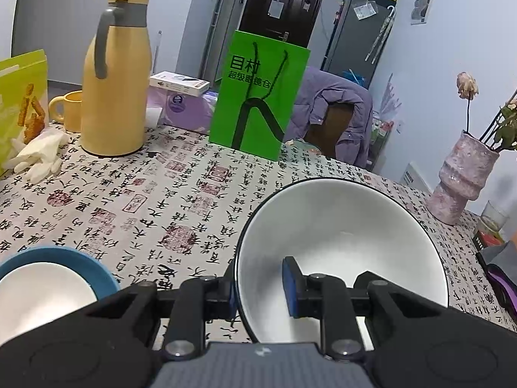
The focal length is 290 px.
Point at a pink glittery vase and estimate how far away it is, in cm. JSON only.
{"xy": [467, 167], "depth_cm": 59.3}
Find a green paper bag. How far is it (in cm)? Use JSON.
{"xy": [264, 70], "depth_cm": 58.6}
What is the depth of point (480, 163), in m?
0.57
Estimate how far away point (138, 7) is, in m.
0.40
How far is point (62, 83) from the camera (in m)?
2.69
